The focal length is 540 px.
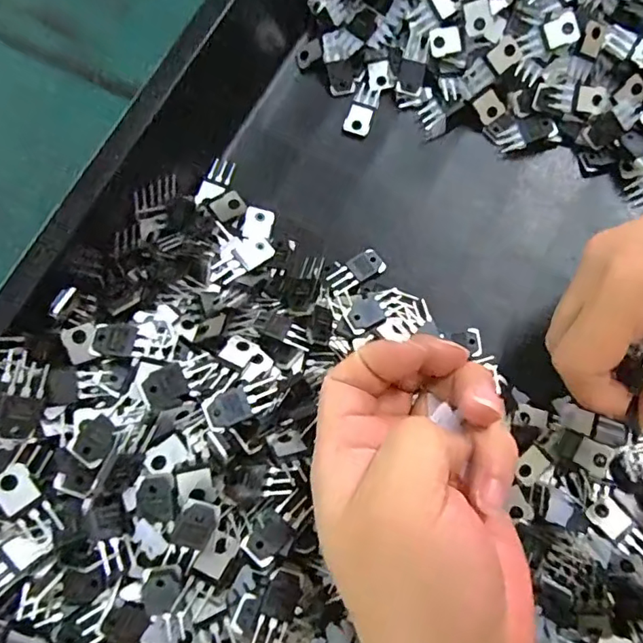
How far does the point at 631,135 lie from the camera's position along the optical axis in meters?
0.292

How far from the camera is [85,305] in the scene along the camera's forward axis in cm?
28.9

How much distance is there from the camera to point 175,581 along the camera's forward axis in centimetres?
24.6

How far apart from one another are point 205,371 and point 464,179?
0.186 metres

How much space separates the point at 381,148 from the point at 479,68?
0.073 meters

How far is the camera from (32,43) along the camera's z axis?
0.376 metres

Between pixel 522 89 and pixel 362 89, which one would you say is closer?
pixel 522 89

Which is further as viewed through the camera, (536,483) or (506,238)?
(506,238)

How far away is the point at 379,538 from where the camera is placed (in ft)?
0.548

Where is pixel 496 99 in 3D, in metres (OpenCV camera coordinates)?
(0.107, -0.135, 0.307)

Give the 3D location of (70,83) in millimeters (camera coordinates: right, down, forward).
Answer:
(-161, -157, 369)

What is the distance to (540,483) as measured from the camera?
26.4 centimetres

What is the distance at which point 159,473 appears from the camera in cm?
24.8

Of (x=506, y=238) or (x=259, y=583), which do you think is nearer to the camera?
(x=259, y=583)

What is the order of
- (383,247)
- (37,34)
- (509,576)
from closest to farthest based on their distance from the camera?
1. (509,576)
2. (383,247)
3. (37,34)

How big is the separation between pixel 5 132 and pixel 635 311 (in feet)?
1.277

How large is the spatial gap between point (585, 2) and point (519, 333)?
194 millimetres

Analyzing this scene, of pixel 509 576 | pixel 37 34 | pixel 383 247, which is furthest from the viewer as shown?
pixel 37 34

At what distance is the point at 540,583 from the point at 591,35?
29.1 cm

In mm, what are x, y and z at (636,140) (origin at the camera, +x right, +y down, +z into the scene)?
(187, -108, 290)

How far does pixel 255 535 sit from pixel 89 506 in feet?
0.235

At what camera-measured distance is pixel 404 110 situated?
328 mm

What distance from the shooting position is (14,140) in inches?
14.61
